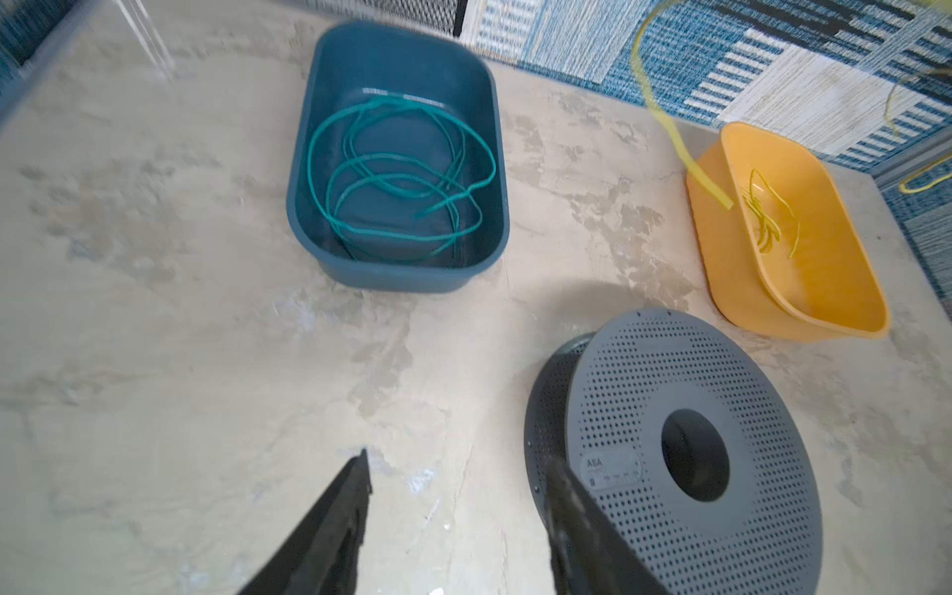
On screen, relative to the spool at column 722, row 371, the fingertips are lower.
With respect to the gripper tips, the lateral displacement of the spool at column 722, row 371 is 21cm to the right.
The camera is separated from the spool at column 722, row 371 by 26cm.
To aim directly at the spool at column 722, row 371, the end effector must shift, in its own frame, down.
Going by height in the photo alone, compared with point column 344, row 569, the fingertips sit higher.
